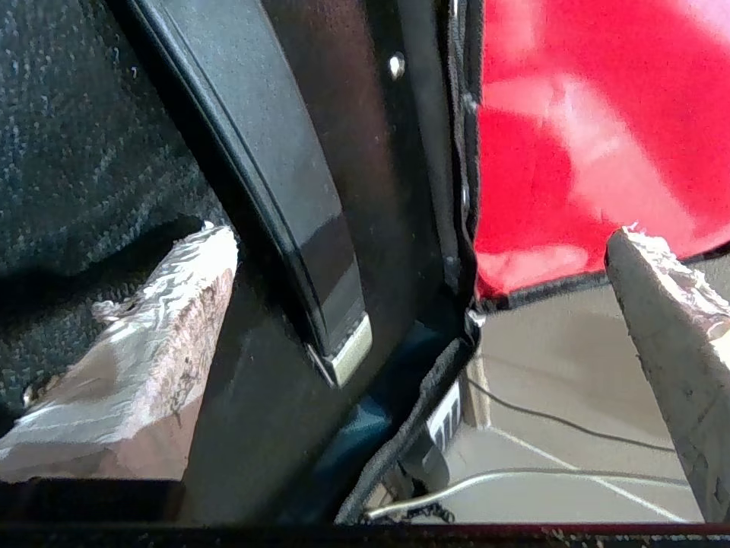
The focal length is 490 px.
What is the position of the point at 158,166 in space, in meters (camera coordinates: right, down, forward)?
(-0.054, -0.028, 0.131)

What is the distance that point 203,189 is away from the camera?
143 millimetres

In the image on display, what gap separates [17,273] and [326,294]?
9.4 centimetres

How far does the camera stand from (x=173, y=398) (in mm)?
85

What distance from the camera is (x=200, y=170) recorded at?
140 millimetres

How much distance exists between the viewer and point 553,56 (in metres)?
0.204

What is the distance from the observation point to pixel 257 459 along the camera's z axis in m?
0.201

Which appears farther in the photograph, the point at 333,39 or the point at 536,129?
the point at 536,129

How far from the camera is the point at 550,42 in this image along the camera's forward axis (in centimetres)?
20.0

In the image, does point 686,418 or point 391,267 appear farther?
point 391,267

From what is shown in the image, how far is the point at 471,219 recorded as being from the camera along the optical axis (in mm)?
252

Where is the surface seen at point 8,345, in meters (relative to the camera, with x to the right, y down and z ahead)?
(-0.083, 0.017, 0.116)

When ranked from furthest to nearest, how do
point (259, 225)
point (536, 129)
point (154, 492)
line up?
point (536, 129), point (259, 225), point (154, 492)

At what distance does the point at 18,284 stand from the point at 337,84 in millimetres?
113

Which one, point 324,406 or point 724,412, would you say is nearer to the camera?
point 724,412

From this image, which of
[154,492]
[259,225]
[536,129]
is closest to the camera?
[154,492]

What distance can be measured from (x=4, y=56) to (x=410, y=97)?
14.3 centimetres

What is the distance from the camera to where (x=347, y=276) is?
0.193 metres

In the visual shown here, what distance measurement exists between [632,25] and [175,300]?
20.8 cm

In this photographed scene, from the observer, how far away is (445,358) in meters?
0.285

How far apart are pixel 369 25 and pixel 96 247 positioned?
0.118 meters

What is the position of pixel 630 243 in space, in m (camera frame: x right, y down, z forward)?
(0.061, -0.007, 0.110)

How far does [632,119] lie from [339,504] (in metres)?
0.225
